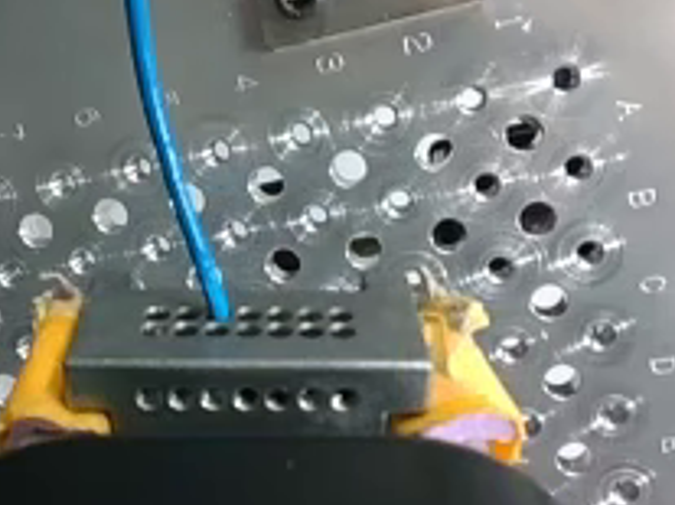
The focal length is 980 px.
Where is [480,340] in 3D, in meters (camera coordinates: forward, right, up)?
(0.260, 0.037, -0.023)

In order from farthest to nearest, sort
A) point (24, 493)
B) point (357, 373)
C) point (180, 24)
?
point (180, 24) → point (357, 373) → point (24, 493)

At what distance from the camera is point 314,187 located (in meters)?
0.24

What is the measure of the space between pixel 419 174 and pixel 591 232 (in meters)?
0.05

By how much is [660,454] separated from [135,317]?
0.618ft

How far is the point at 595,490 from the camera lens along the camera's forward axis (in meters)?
0.27

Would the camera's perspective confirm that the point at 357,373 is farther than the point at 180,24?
No

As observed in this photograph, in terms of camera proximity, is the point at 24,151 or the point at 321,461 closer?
the point at 321,461

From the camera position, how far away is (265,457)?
0.09 metres

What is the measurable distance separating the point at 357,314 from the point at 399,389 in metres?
0.01

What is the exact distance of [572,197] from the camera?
251 mm

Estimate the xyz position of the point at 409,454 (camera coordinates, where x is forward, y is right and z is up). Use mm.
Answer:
(87, 6, -18)

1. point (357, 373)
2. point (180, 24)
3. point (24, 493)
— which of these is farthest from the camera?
point (180, 24)

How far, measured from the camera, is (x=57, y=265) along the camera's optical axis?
0.807 feet

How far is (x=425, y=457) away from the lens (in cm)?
8.7

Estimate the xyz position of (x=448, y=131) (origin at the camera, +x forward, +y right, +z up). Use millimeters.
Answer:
(242, 27, 29)

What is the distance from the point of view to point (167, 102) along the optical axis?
0.793ft

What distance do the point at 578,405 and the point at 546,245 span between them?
4.4 centimetres

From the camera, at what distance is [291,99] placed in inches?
9.30

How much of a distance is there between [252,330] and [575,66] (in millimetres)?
155

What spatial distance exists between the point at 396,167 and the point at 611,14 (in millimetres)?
61

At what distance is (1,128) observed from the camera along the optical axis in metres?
0.24

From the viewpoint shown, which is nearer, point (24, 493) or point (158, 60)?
point (24, 493)
